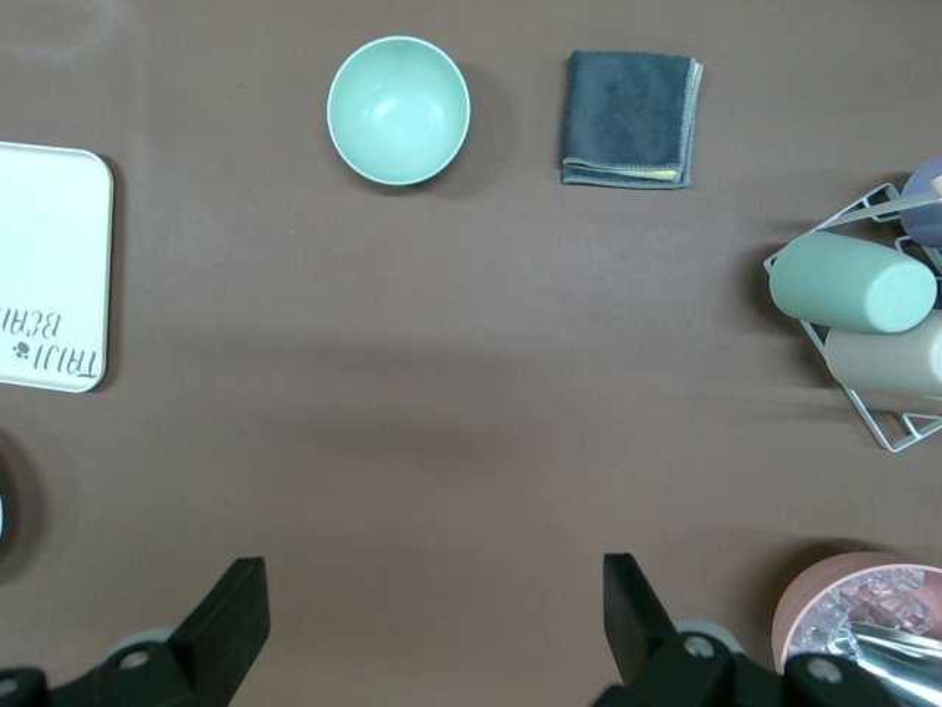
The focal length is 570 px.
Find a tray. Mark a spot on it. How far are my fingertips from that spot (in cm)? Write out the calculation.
Where the fingertips would meet: pixel (436, 563), depth ≈ 16.4 cm
Tray: pixel (56, 190), depth ≈ 62.3 cm
Ahead = object depth − fingertip depth = 62.3 − 16.4 = 45.9 cm
Right of the fingertips ≈ -45.1 cm
Down from the fingertips ≈ -24.2 cm
Straight-line distance = √(ahead² + right² + down²) = √(45.9² + (-45.1)² + (-24.2)²) = 68.7 cm
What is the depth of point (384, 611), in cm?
63.2
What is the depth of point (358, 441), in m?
0.617
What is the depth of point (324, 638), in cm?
64.3
